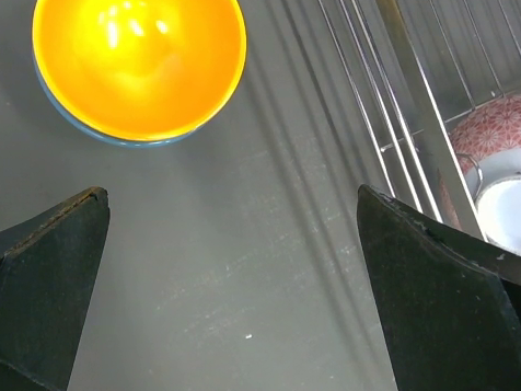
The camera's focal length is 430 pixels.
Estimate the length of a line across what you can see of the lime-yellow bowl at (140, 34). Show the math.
Actual span ≈ 11.0 cm
Opposite edges: (33, 39), (245, 39)
Apparent span = 245 − 33 = 212 px
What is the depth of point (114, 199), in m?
0.28
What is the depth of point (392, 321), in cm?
11.5
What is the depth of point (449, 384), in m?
0.09
